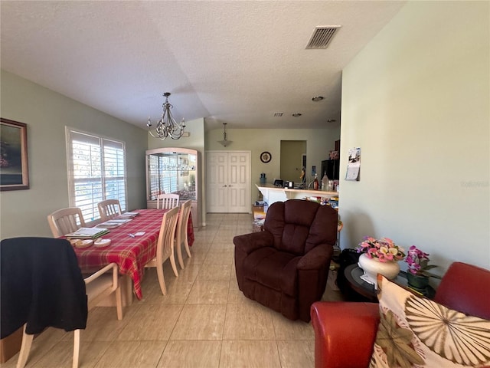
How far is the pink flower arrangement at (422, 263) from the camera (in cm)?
128.3
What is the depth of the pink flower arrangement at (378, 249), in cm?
138.6
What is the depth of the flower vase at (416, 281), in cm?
127.4
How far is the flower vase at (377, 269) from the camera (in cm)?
138.0
